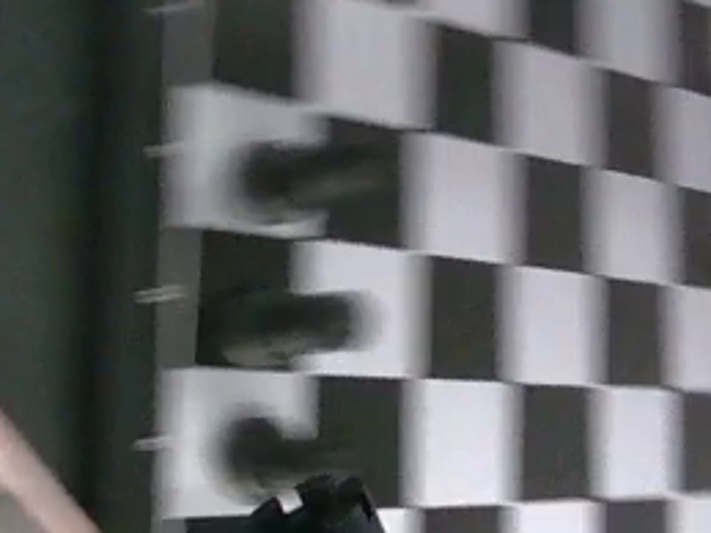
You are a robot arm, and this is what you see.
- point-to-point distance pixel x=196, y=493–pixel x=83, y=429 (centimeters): 3
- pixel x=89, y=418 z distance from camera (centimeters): 23
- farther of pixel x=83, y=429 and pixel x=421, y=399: pixel x=421, y=399
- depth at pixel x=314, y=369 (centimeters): 25
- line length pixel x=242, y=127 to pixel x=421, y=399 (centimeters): 8
